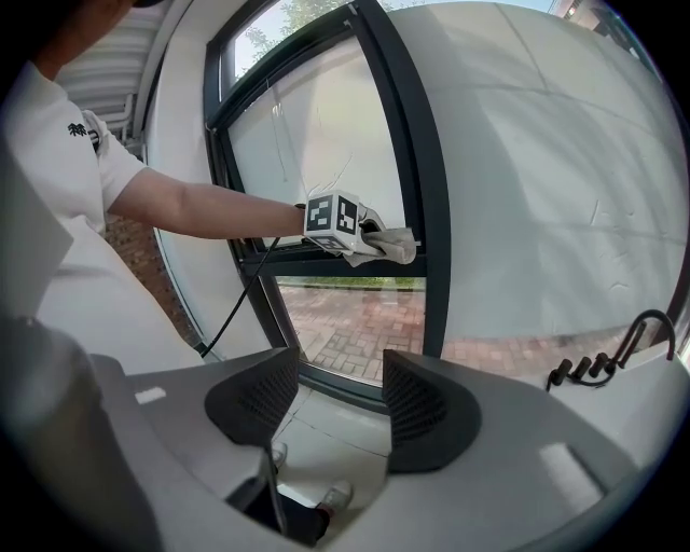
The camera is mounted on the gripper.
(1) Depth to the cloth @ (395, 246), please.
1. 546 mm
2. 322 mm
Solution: 2. 322 mm
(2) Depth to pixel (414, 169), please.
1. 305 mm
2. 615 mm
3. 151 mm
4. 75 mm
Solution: 1. 305 mm
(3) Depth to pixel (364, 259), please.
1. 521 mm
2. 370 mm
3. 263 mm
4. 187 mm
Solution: 2. 370 mm
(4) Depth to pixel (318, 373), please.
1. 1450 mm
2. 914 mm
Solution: 2. 914 mm
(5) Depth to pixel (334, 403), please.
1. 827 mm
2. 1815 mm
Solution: 1. 827 mm
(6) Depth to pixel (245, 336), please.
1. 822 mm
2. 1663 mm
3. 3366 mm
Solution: 1. 822 mm
